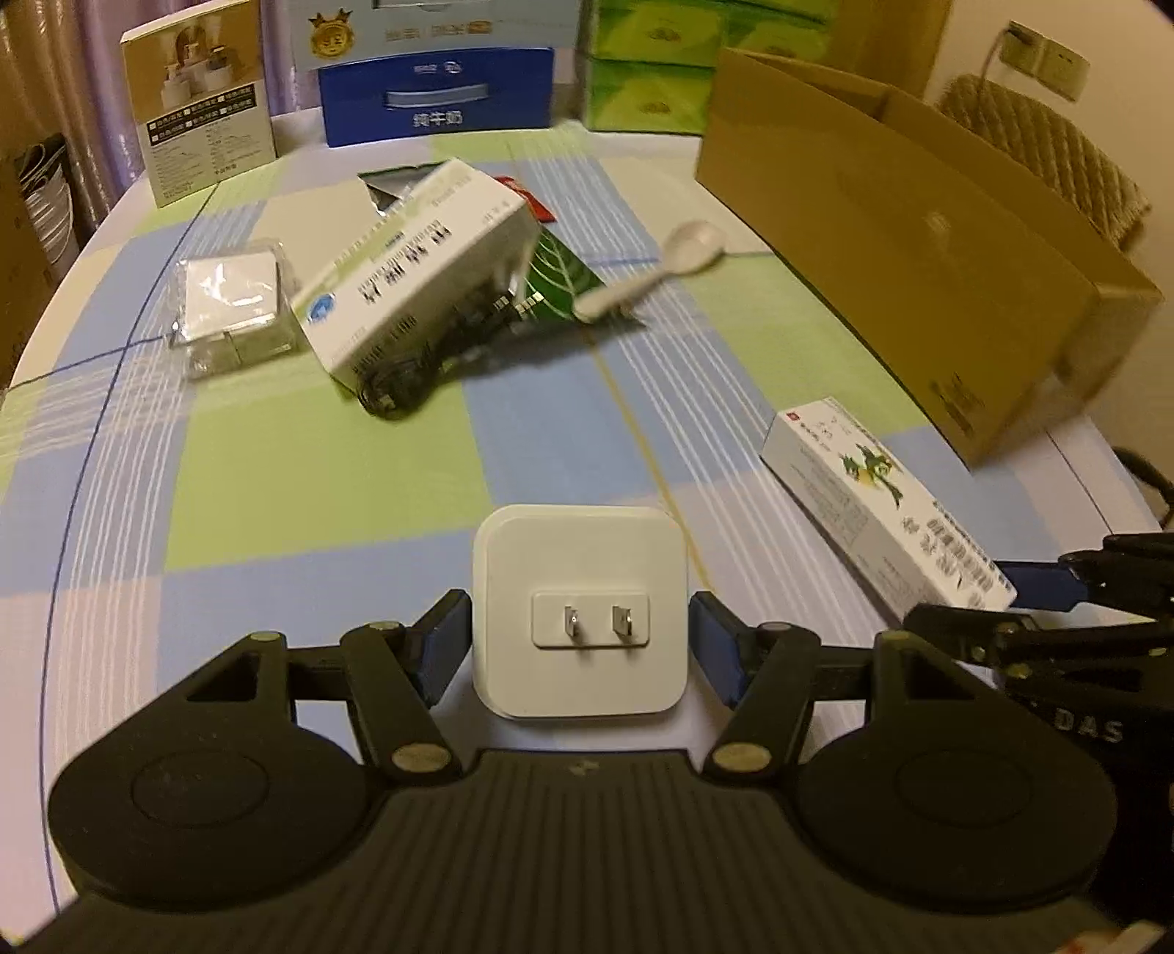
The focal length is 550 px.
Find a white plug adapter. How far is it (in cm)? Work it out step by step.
Pixel: (580, 594)
Edges: (473, 611), (687, 611)
Span in the image = 687 - 473 = 214 px
Physical span ≈ 5.4 cm
Depth = focal length · physical span / span in the image = 550 · 5.4 / 214 = 13.9 cm
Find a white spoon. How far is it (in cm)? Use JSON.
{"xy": [695, 246], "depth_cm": 34.1}
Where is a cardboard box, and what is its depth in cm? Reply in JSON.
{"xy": [976, 282], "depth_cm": 21.3}
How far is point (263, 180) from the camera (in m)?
0.389
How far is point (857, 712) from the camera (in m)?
0.169
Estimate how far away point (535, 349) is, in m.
0.276
